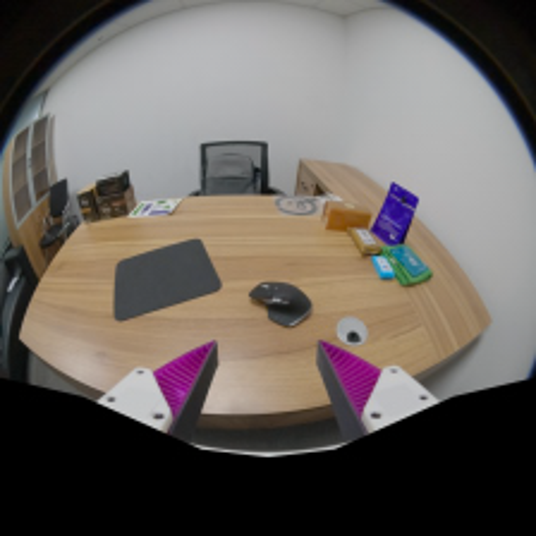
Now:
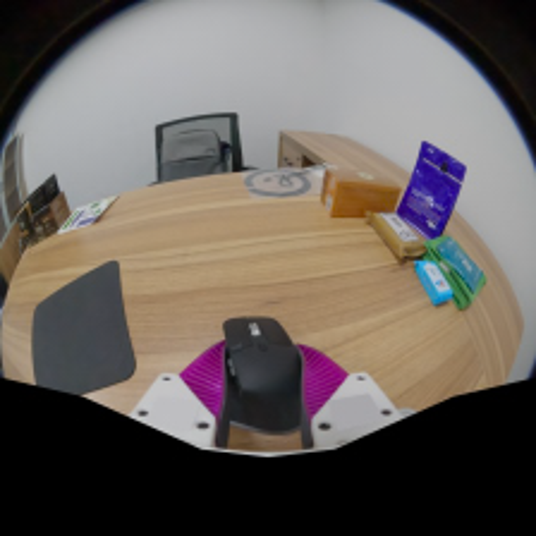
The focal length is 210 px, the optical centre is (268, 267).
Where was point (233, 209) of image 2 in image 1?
[269, 219]
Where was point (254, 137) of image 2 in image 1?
[278, 160]
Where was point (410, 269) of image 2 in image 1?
[369, 260]
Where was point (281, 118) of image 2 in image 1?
[301, 146]
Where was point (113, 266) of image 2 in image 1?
[197, 242]
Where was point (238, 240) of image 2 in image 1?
[273, 236]
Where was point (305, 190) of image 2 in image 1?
[313, 212]
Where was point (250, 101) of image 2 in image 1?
[276, 128]
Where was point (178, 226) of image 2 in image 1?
[237, 225]
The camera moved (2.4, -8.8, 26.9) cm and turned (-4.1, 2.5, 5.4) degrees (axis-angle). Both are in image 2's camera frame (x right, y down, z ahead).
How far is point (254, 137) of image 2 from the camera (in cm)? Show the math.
In image 1: (278, 160)
Lens distortion: too large to triangulate
Depth ≈ 138.7 cm
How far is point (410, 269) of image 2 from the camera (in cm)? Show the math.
In image 1: (369, 260)
Lens distortion: too large to triangulate
Depth ≈ 28.6 cm
